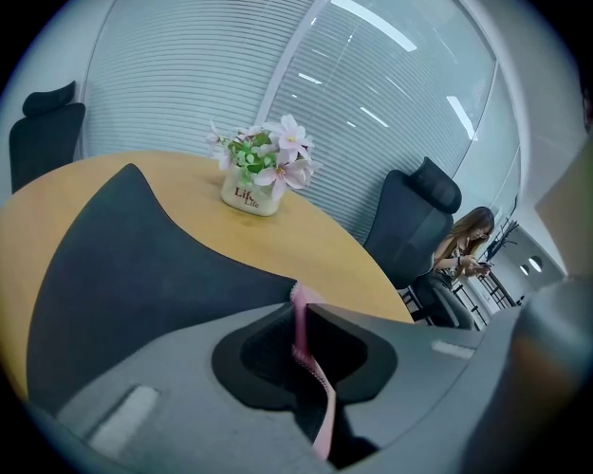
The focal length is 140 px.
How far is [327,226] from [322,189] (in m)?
0.309

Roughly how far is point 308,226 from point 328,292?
0.579ft

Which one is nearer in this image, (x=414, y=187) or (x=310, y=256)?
(x=310, y=256)

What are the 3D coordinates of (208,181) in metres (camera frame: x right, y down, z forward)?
(-0.225, -0.141, 0.317)

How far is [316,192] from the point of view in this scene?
0.631m

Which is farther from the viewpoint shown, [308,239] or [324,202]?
[324,202]

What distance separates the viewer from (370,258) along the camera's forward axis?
1.106 feet

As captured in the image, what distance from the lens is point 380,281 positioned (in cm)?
27.4

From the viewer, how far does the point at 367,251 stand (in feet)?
2.178

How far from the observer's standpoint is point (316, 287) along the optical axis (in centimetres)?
19.6

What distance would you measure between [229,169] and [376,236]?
0.663m

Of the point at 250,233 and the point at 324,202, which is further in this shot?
the point at 324,202

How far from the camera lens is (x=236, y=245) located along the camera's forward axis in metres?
0.200

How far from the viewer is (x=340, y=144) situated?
0.512m

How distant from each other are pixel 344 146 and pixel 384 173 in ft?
0.816

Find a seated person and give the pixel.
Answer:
(466, 252)

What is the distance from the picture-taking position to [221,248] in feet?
0.596

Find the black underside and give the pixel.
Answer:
[135, 262]

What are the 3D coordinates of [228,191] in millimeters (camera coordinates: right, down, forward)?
(-134, -88, 257)
